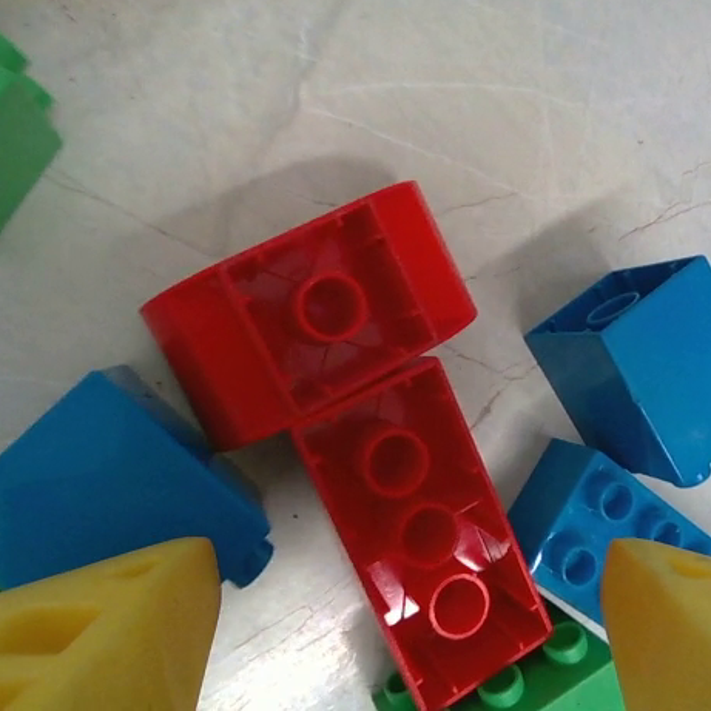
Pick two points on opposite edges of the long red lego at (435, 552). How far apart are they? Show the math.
Actual size ≈ 6.1 cm
Opposite edges: (366, 399), (492, 676)
Size in pixels = √((492 − 366)² + (676 − 399)²) = 304 px
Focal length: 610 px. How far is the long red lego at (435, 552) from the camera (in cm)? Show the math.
Depth = focal length × actual size ÷ size in pixels = 610 × 6.1 ÷ 304 = 12.2 cm
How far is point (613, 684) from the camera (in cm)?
12.1
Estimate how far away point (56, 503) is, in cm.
9.0
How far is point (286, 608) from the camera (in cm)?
13.1
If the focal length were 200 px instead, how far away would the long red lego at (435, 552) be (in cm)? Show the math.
Depth = focal length × actual size ÷ size in pixels = 200 × 6.1 ÷ 304 = 4.0 cm
